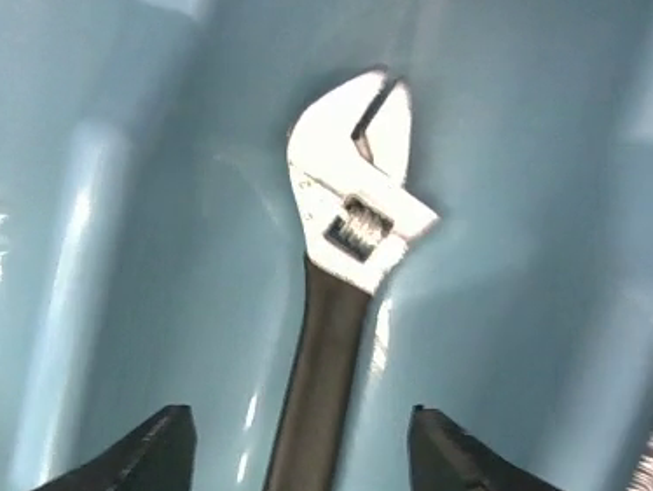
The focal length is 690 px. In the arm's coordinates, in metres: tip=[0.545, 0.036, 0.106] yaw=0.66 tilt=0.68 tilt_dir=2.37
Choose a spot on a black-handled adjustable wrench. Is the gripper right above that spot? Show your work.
Black-handled adjustable wrench: at (330, 348)
Going straight down, the gripper lands at: (328, 350)
Offset right in the image ≈ 0.001 m
Offset up in the image ≈ 0.001 m
Image right, in the arm's axes = (cos(yaw), sin(yaw)) = (cos(0.66), sin(0.66)) = (0.790, 0.613)
Image up, in the arm's axes = (-sin(yaw), cos(yaw)) = (-0.613, 0.790)
Move = offset right × image right + offset up × image up = 0.001 × (0.790, 0.613) + 0.001 × (-0.613, 0.790) = (0.000, 0.001) m
New position = tip + move = (0.545, 0.036) + (0.000, 0.001) = (0.545, 0.037) m
Distance to move = √(0.000² + 0.001²) = 0.001 m
Lined up (within 0.02 m)? 0.001 < 0.02, so yes
